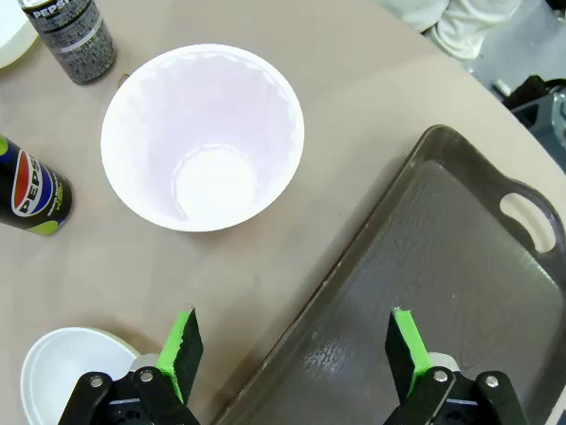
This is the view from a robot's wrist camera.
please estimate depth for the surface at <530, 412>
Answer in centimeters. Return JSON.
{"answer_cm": 24.3}
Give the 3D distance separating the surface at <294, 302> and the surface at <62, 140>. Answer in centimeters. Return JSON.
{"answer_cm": 23.6}
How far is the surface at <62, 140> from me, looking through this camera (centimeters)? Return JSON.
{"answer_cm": 24.9}
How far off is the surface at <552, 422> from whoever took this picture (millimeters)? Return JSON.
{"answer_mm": 248}
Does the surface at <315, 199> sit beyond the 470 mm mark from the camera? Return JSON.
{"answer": false}
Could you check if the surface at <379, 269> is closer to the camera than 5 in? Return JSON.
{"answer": false}
